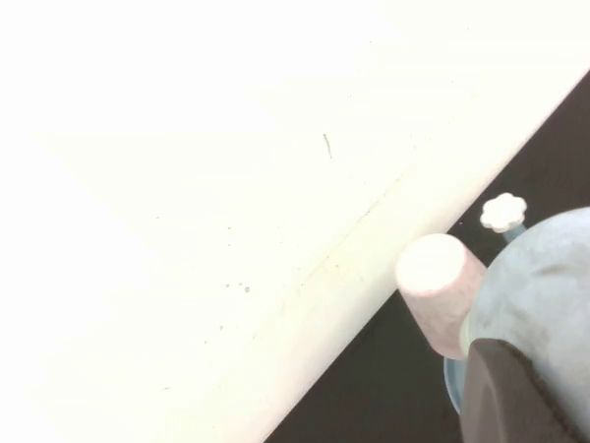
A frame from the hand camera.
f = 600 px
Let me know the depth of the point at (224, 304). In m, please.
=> ~0.549 m
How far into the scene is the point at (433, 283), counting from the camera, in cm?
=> ~46.7 cm
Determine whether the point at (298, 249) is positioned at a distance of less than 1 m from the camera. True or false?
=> true
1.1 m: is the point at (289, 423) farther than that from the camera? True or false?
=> false
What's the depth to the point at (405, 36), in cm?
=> ~57.4 cm
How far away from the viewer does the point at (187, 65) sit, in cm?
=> ~46.4 cm
